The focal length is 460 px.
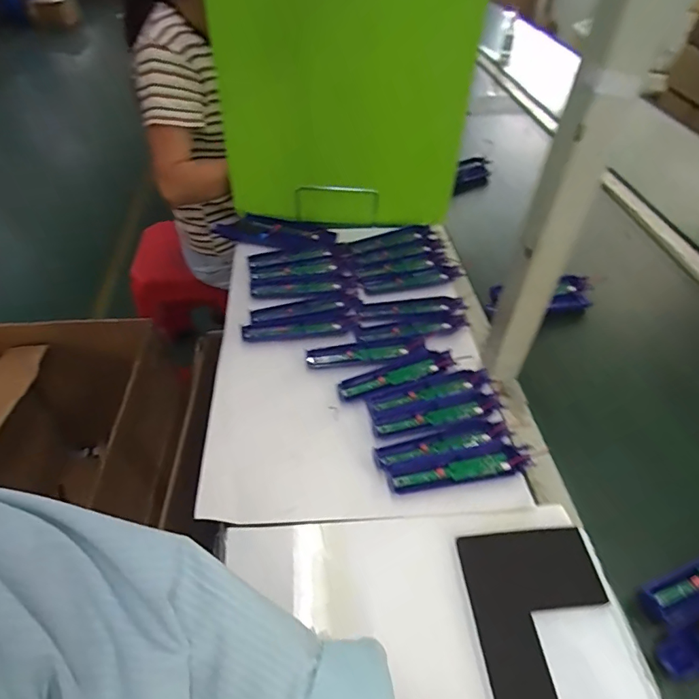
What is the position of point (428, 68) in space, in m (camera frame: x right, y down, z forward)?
(0.116, -0.414, 0.684)

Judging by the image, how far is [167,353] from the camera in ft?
3.654

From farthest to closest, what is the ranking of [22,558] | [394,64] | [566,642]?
1. [394,64]
2. [566,642]
3. [22,558]

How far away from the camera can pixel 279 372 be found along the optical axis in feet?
2.041

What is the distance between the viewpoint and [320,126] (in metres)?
0.781

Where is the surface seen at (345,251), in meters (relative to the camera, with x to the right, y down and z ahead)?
(-0.007, -0.173, 0.820)

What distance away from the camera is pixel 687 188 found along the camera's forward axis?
1023 mm

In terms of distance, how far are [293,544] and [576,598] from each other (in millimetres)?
283

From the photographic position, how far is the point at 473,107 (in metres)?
1.611

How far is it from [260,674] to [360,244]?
68.8 cm

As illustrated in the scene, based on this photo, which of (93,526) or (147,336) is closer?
(93,526)

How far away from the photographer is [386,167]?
0.826 metres

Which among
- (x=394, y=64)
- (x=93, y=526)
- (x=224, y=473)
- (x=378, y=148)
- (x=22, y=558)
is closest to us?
(x=22, y=558)

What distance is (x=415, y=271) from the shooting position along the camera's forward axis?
797 millimetres

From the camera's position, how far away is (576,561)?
470 mm

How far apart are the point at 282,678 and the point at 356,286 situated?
562 mm

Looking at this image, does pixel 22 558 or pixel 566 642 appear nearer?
pixel 22 558

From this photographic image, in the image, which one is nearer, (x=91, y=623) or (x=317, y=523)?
(x=91, y=623)

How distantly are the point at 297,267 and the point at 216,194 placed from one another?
322 millimetres

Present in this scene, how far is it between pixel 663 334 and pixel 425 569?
0.554 metres

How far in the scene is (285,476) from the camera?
52.5cm

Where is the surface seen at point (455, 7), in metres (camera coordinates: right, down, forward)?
(0.144, -0.461, 0.625)

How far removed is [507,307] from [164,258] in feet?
3.277
